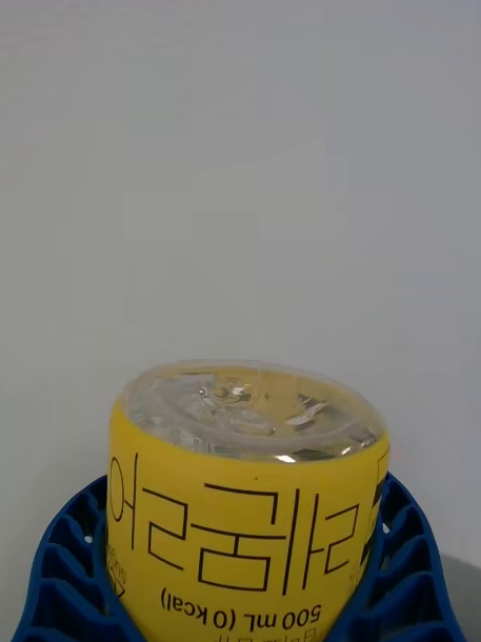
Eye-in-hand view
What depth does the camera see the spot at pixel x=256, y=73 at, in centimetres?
21.0 centimeters.
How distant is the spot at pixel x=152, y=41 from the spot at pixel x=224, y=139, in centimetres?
5.2 centimeters.
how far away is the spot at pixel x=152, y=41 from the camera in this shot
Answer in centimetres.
18.7 centimeters.
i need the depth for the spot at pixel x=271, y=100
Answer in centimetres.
21.6 centimeters.
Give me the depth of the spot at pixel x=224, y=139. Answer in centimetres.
20.8 centimeters.
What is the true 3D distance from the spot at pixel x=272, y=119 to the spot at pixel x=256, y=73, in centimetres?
2.3 centimeters.
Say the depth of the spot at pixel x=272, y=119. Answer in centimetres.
21.9 centimeters.
